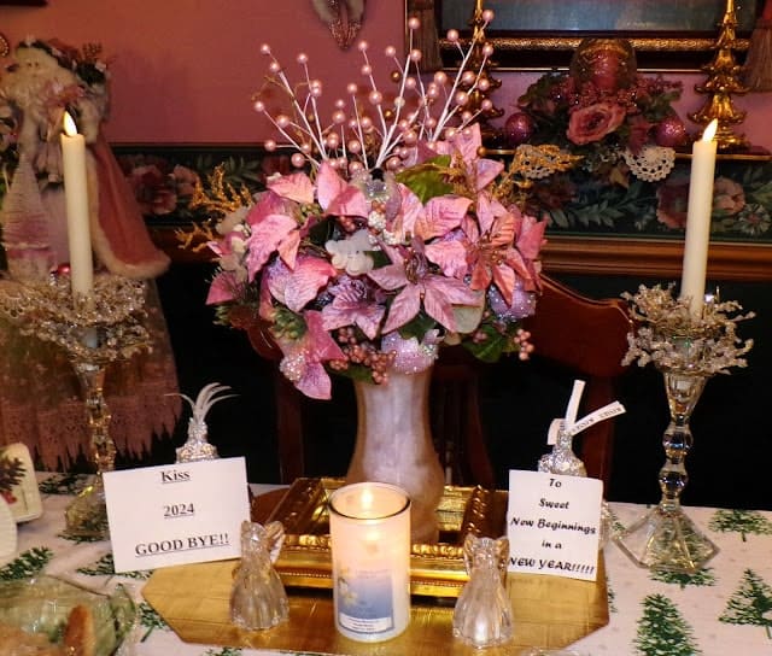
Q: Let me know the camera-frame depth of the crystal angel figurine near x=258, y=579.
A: Close to 127.4 cm.
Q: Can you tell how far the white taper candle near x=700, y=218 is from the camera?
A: Approximately 133.4 cm.
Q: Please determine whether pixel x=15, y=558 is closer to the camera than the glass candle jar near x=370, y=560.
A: no
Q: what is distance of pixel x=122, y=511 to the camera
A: About 136.6 cm from the camera.
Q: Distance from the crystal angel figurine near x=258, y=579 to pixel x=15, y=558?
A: About 30.2 cm, straight-line.
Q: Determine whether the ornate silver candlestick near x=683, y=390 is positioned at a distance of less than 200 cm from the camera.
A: yes
